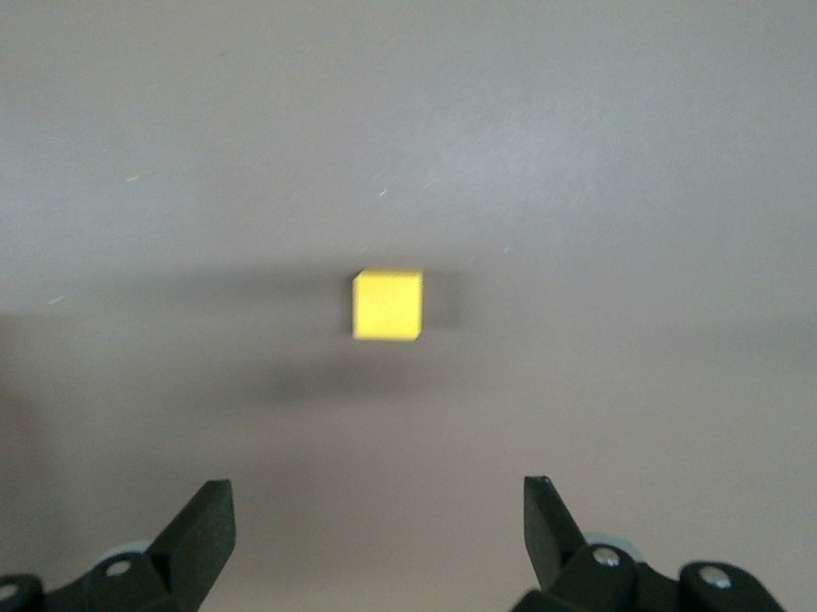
fingertips to the block along approach axis (mm) ... 218
